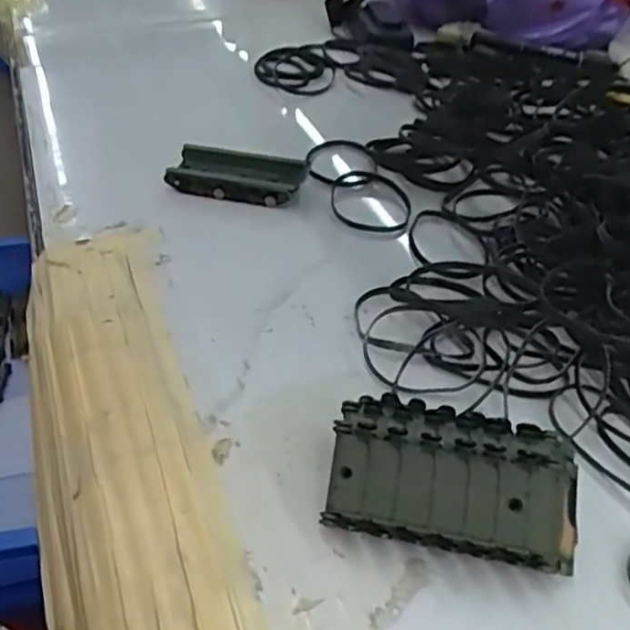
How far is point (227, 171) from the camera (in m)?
0.480
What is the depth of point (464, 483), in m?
0.271
